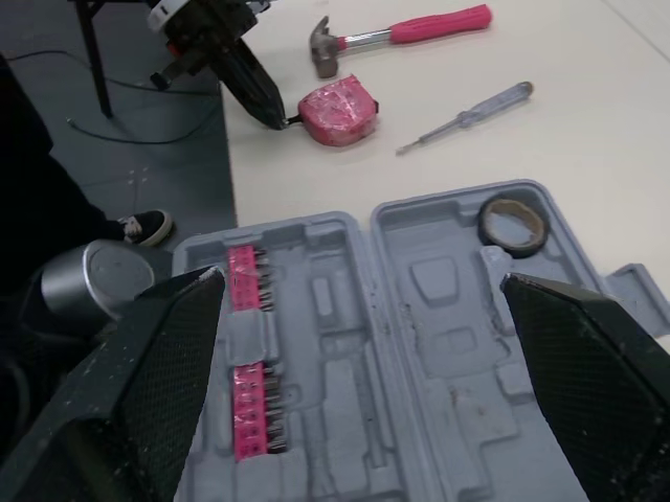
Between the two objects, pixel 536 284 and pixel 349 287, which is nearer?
pixel 536 284

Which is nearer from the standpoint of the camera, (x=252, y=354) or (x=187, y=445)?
(x=187, y=445)

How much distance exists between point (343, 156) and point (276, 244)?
0.099 meters

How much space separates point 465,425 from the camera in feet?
0.684

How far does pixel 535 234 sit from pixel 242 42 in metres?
0.249

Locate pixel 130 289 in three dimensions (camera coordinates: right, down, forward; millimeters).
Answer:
(-179, 30, 351)

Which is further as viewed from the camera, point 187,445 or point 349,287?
point 349,287

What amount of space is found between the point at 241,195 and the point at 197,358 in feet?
0.788

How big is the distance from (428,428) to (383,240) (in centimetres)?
11.9

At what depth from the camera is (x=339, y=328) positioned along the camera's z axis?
0.795 ft

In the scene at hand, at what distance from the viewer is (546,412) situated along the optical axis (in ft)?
0.274

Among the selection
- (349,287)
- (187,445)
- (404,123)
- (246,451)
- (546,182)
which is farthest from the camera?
(404,123)

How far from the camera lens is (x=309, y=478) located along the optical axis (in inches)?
7.70

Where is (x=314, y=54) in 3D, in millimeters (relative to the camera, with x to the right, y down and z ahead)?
(-20, -186, 376)

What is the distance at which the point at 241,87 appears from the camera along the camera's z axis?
0.306 metres

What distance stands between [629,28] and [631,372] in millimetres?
468

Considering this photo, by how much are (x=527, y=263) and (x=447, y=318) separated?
64mm

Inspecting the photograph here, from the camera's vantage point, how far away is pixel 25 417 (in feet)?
0.846

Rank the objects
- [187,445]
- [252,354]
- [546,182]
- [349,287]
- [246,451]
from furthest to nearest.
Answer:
1. [546,182]
2. [349,287]
3. [252,354]
4. [246,451]
5. [187,445]

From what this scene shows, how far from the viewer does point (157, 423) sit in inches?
2.54

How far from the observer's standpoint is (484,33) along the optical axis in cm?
39.5

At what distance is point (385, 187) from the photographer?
0.998ft

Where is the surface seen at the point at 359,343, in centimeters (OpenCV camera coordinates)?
(1.3, 5.1, 23.6)
